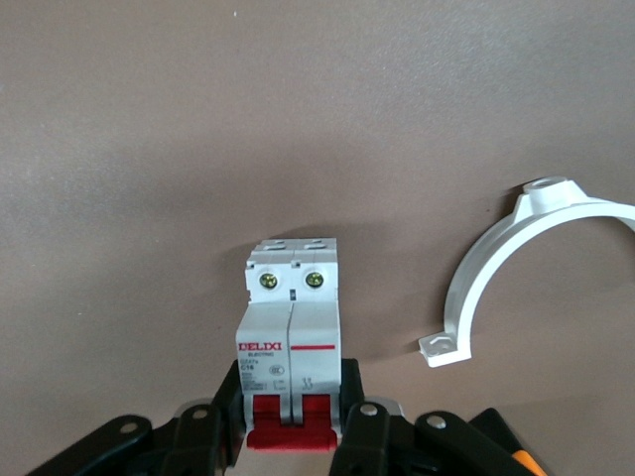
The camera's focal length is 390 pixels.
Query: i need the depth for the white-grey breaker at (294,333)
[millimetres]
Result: 133
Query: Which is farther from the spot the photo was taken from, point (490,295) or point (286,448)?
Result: point (490,295)
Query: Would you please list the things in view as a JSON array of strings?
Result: ["circuit breaker", "curved white bracket-like part", "black gripper", "brownish-grey surface"]
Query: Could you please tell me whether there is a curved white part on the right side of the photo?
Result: Yes, there is a curved white part on the right.
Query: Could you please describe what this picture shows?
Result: A black gripper is at a white two-pole device with a red switch, with a curved white bracket-like part lying to the right on a plain brownish-grey surface.
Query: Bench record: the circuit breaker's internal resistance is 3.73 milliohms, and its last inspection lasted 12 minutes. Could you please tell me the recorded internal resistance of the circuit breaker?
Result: 3.73 milliohms
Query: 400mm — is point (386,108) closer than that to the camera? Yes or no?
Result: yes
